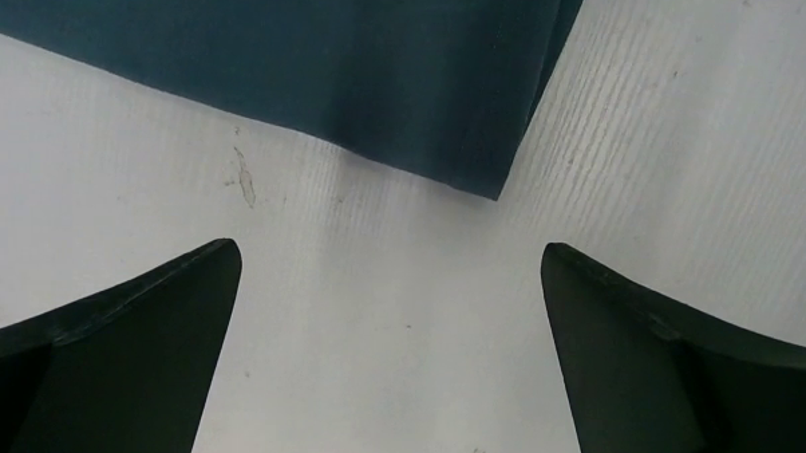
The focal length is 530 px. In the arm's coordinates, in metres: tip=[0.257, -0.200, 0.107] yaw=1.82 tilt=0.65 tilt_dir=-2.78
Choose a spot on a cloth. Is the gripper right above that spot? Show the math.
Cloth: pixel (378, 8)
Going straight down, the gripper lands at: (415, 182)
Gap right in the image ≈ -0.014 m
Gap up in the image ≈ 0.074 m
Image right, in the arm's axes = (cos(yaw), sin(yaw)) = (cos(1.82), sin(1.82)) = (-0.247, 0.969)
Image up, in the arm's axes = (-sin(yaw), cos(yaw)) = (-0.969, -0.247)
Move = gap right · image right + gap up · image up = -0.014 · (-0.247, 0.969) + 0.074 · (-0.969, -0.247) = (-0.068, -0.032) m
New position = tip + move = (0.257, -0.200) + (-0.068, -0.032) = (0.189, -0.232) m
Length of the move = √((-0.068)² + (-0.032)²) = 0.075 m
Lined up (within 0.02 m)? 0.075 ≥ 0.02, so no
